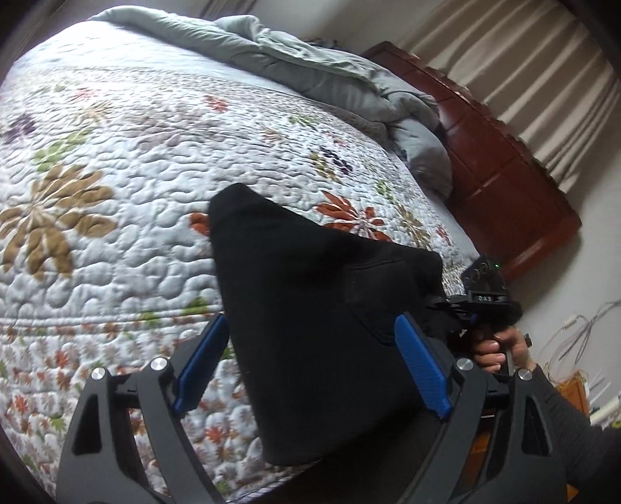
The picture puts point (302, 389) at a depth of 0.155 metres.
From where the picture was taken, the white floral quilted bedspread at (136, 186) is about 0.181 metres away.
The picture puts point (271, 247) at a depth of 0.214 metres.
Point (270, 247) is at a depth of 0.214 metres.
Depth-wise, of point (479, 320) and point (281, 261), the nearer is point (281, 261).
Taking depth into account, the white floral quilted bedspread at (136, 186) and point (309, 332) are 0.214 metres apart.
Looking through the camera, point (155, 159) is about 0.212 metres away.
